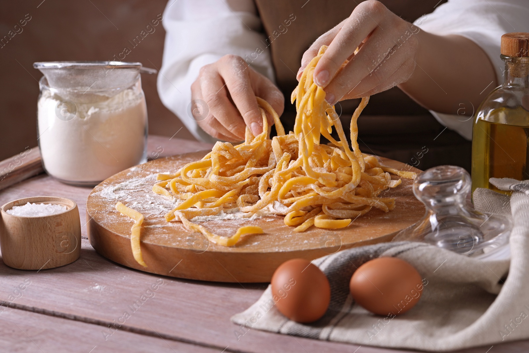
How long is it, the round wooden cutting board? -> ~29.7 centimeters
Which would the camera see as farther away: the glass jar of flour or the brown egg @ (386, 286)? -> The glass jar of flour
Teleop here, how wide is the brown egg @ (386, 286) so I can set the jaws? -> ~4.3 centimeters
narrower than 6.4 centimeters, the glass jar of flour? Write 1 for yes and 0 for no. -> 0
